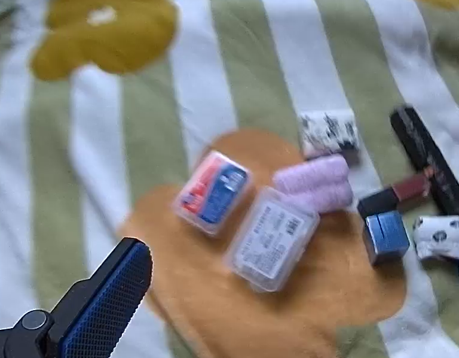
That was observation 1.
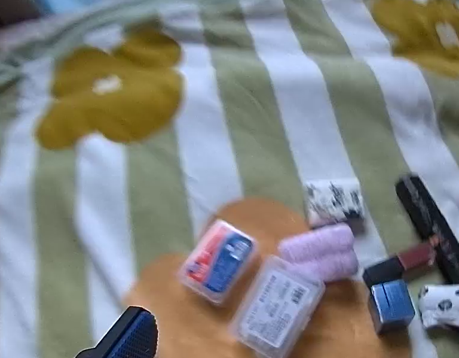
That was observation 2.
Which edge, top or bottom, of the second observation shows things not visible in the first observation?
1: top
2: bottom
1
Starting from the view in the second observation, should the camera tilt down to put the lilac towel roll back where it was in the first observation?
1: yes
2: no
1
